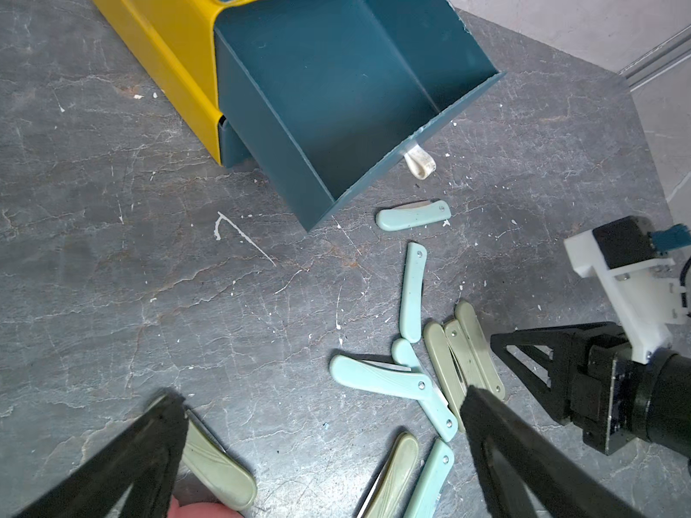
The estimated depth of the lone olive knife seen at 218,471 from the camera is 21.0 cm.
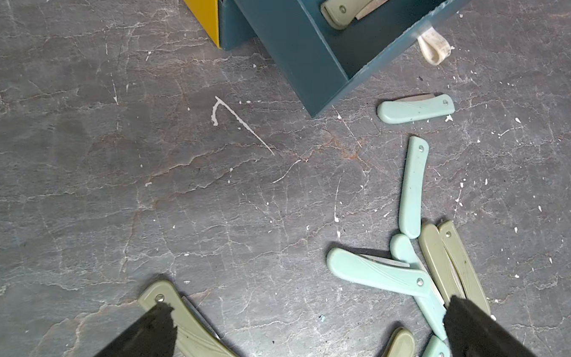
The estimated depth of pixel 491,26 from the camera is 34.5 cm.
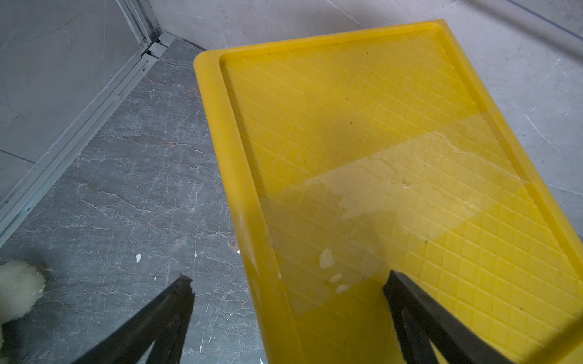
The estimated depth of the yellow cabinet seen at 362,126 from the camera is 11.6 cm.
